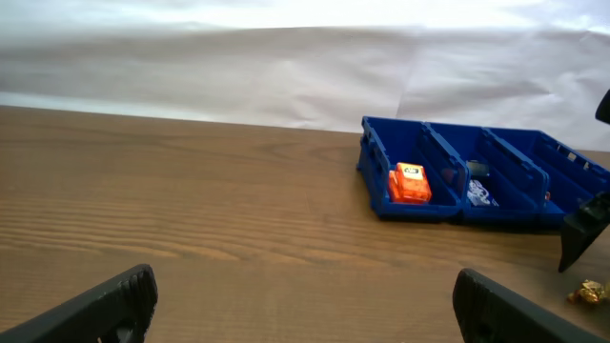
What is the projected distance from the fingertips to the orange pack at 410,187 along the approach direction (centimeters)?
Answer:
Estimated 28 cm.
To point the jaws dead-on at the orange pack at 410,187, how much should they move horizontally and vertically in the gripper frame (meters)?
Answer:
Go 0.12 m right and 0.12 m down.
